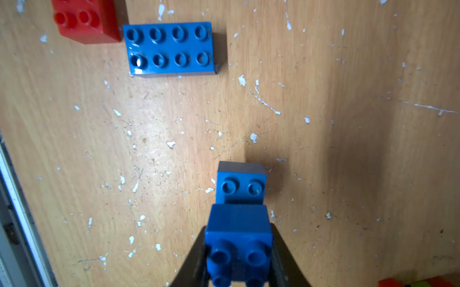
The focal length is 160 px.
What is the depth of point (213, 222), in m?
0.079
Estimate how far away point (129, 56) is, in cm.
11.6
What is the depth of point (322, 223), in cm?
17.6
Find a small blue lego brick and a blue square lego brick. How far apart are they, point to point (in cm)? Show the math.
Small blue lego brick: pixel (241, 178), depth ≈ 9.9 cm
Blue square lego brick: pixel (171, 48), depth ≈ 11.8 cm
Gap in the image plane ≈ 9.9 cm
Depth gap = 11.8 − 9.9 = 1.9 cm
Distance = √(gap in the image plane² + depth gap²) = √(9.9² + 1.9²) = 10.1 cm
